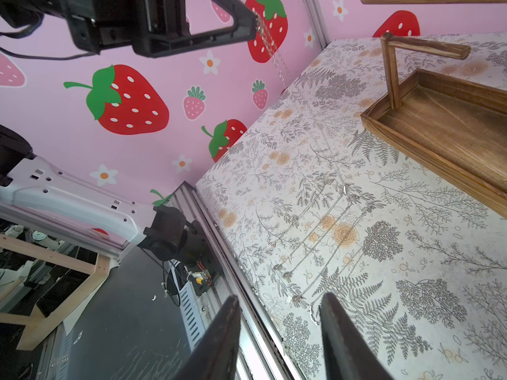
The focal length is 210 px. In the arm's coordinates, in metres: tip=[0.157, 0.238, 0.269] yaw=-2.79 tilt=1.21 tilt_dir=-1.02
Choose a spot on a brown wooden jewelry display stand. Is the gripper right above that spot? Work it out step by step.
Brown wooden jewelry display stand: pixel (503, 143)
Spot straight below the gripper: (375, 355)
Error right in the image ≈ 0.258 m
Error up in the image ≈ 0.243 m
Image right, in the arm's axes = (cos(yaw), sin(yaw)) = (cos(-2.79), sin(-2.79)) = (-0.939, -0.344)
Image up, in the arm's axes = (-sin(yaw), cos(yaw)) = (0.344, -0.939)
Move = error right × image right + error up × image up = 0.258 × (-0.939, -0.344) + 0.243 × (0.344, -0.939) = (-0.159, -0.317) m
New position = tip + move = (0.157, 0.238) + (-0.159, -0.317) = (-0.002, -0.079) m
Distance to move = √((-0.159)² + (-0.317)²) = 0.355 m
Lined up (within 0.02 m)? 0.355 ≥ 0.02, so no
